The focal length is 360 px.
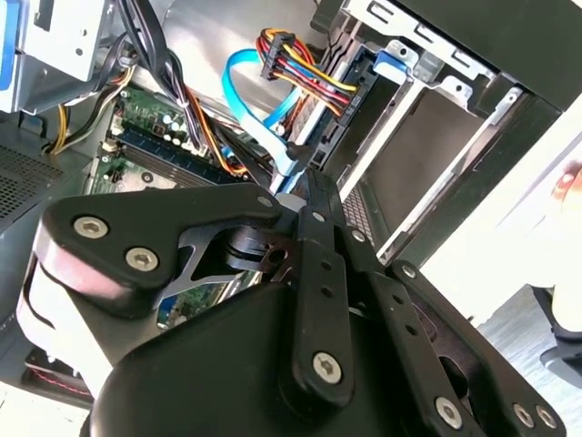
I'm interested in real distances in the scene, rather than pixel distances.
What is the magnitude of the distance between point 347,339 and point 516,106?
168 mm

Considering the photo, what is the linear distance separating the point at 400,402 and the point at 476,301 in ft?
1.537

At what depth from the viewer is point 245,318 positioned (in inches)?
2.96

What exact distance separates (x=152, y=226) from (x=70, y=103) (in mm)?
228

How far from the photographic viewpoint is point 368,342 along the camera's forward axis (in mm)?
85

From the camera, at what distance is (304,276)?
0.086 meters

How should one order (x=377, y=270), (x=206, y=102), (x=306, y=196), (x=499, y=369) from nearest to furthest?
(x=499, y=369) < (x=377, y=270) < (x=306, y=196) < (x=206, y=102)

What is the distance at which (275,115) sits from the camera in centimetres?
29.5

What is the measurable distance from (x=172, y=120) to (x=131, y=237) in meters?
0.290

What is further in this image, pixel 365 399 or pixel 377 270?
pixel 377 270

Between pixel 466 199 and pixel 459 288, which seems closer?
pixel 466 199

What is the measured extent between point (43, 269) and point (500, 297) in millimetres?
523

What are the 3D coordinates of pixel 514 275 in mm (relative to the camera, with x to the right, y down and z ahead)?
(283, 74, 450)

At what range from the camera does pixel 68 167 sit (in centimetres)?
34.7

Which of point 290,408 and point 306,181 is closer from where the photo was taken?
point 290,408

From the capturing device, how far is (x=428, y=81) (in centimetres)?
18.8

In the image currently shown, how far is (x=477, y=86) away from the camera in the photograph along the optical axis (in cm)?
18.1

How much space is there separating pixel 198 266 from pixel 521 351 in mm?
2100

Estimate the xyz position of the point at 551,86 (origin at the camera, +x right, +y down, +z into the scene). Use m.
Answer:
(0.125, -0.062, 0.170)

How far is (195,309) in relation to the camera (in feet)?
1.519

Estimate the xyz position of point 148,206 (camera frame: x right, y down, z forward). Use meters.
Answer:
(-0.034, -0.002, 0.086)

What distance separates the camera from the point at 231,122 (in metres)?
0.351

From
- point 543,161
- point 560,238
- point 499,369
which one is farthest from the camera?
point 560,238
